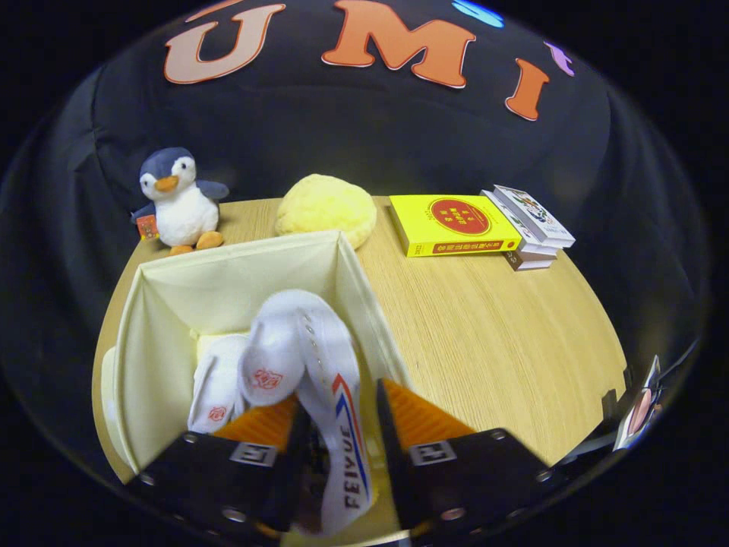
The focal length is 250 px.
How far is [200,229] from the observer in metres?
0.357

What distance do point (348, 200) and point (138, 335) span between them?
33.1cm

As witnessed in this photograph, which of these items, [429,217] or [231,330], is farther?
[429,217]

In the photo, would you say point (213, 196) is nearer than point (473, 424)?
No

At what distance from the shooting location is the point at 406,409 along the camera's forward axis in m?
0.098

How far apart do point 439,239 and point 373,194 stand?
31.5 centimetres

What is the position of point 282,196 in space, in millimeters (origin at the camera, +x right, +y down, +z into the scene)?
(-223, -247, 631)

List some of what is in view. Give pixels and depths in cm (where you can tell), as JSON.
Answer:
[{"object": "open storage box", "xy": [153, 334], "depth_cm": 16.3}, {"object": "plush penguin", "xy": [178, 201], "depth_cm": 30.6}, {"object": "white shoe", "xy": [313, 365]}, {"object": "wooden tabletop", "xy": [495, 334], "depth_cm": 35.7}, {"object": "yellow cushion", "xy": [326, 208], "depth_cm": 34.2}]

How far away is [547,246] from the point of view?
47.1 cm

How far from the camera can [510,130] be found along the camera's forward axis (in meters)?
0.517

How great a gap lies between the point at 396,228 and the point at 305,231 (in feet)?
0.753

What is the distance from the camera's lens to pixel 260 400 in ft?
0.325

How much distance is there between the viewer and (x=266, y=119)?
1.462 feet

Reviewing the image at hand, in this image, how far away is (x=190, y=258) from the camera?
17.8 centimetres

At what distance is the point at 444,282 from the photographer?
1.390ft

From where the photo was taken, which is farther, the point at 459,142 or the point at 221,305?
the point at 459,142

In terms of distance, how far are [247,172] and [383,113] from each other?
385mm

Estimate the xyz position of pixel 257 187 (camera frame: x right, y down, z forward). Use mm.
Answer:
(-283, -273, 595)
